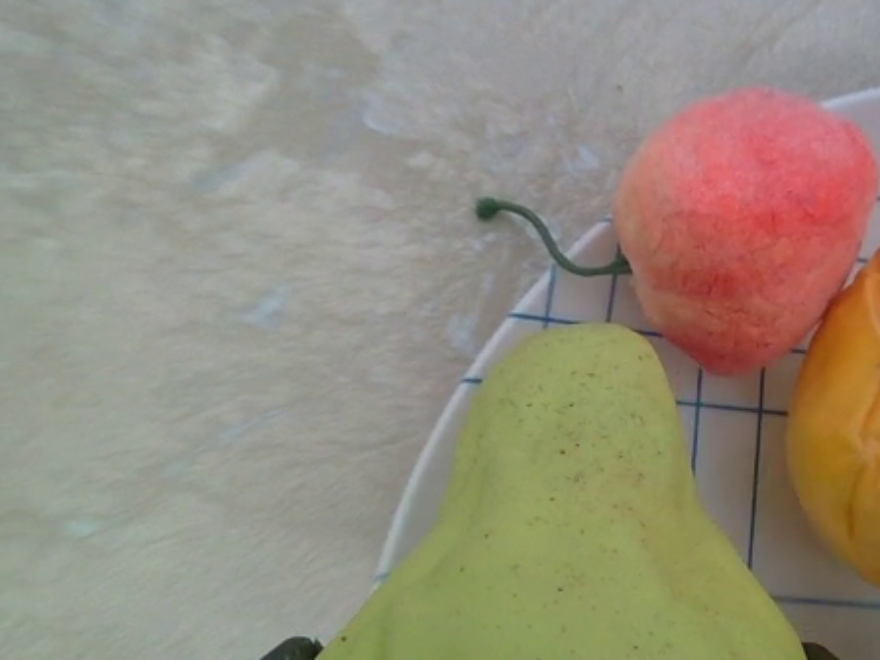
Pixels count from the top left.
Input: Going from the top of the image toward the bottom, which do you get to later: the pink-red fruit seen at (745,220) or the green pear?
Output: the green pear
Input: To grab the pink-red fruit seen at (745,220) from the side while staying clear of the green pear, approach from its left or right side, camera's view?
Output: right
Input: In a mirrored, selfie-style preview of this shot, which way from the pink-red fruit seen at (745,220) is the green pear: left or right?
Output: right
